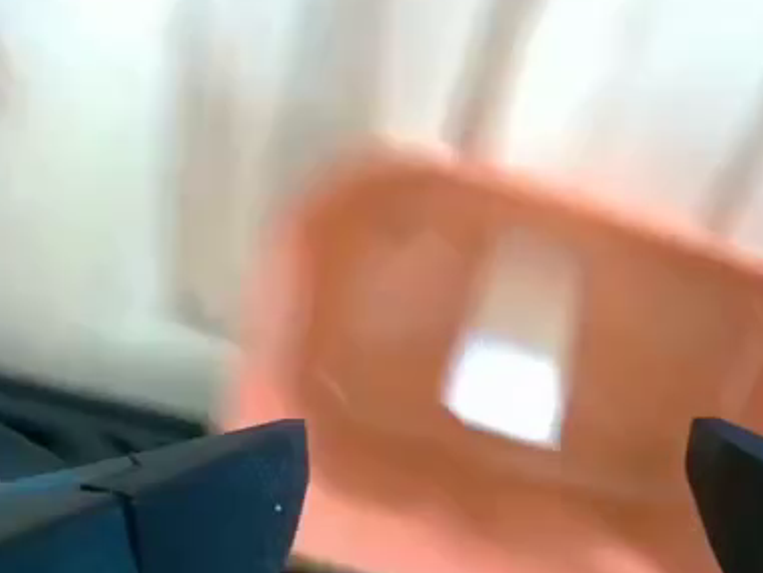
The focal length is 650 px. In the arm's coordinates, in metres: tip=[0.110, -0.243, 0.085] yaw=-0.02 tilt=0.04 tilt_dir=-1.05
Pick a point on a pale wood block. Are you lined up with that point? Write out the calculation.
Pale wood block: pixel (507, 379)
Spot straight below the gripper: (465, 283)
Offset right in the picture ≈ 0.014 m
Offset up in the picture ≈ -0.030 m
Picture right, in the arm's axes = (cos(yaw), sin(yaw)) = (cos(-0.02), sin(-0.02)) = (1.000, -0.020)
Picture up, in the arm's axes = (-sin(yaw), cos(yaw)) = (0.020, 1.000)
Move = offset right · picture right + offset up · picture up = 0.014 · (1.000, -0.020) + (-0.030) · (0.020, 1.000) = (0.013, -0.030) m
Target = tip + move = (0.110, -0.243) + (0.013, -0.030) = (0.123, -0.273) m
Distance to move = √(0.013² + (-0.030)²) = 0.033 m
Lined up (within 0.02 m)? 0.033 ≥ 0.02, so no
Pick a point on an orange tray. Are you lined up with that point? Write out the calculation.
Orange tray: pixel (595, 389)
Spot straight below the gripper: (465, 283)
Offset right in the picture ≈ 0.041 m
Offset up in the picture ≈ -0.033 m
Picture right, in the arm's axes = (cos(yaw), sin(yaw)) = (cos(-0.02), sin(-0.02)) = (1.000, -0.020)
Picture up, in the arm's axes = (-sin(yaw), cos(yaw)) = (0.020, 1.000)
Move = offset right · picture right + offset up · picture up = 0.041 · (1.000, -0.020) + (-0.033) · (0.020, 1.000) = (0.040, -0.034) m
Target = tip + move = (0.110, -0.243) + (0.040, -0.034) = (0.150, -0.277) m
Distance to move = √(0.040² + (-0.034)²) = 0.052 m
Lined up (within 0.02 m)? 0.052 ≥ 0.02, so no
